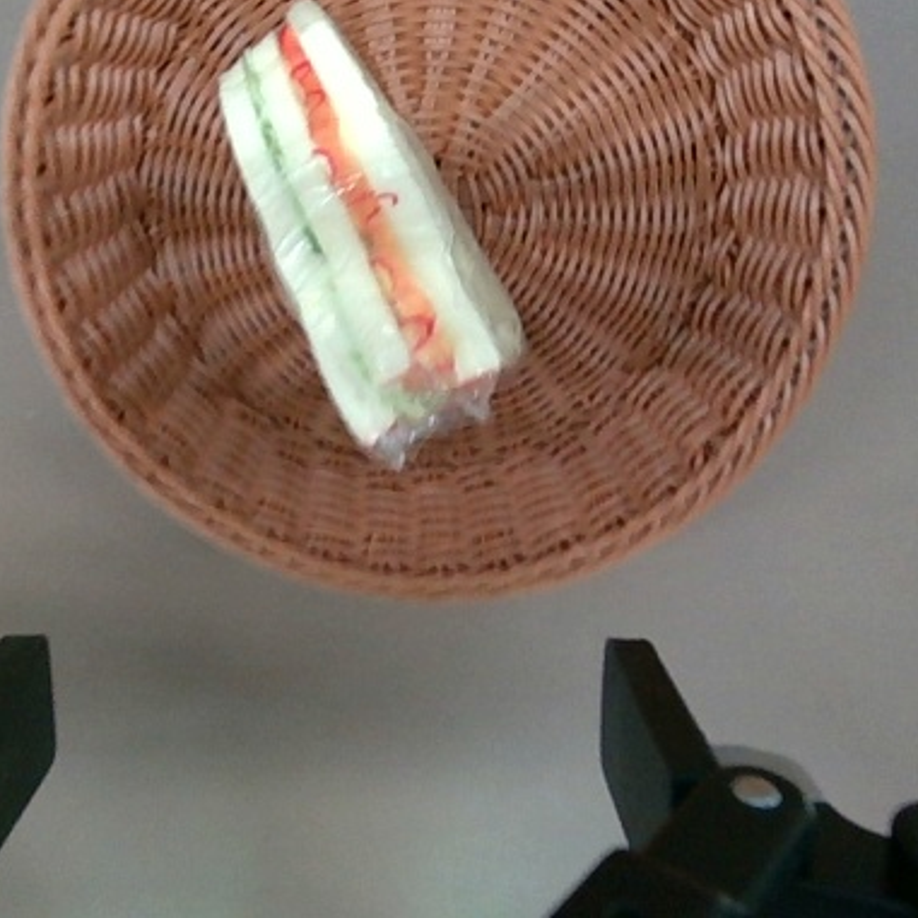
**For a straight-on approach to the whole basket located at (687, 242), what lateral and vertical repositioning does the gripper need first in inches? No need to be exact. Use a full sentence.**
The planar move that aligns the end effector with the whole basket located at (687, 242) is 5 in right and 2 in up.

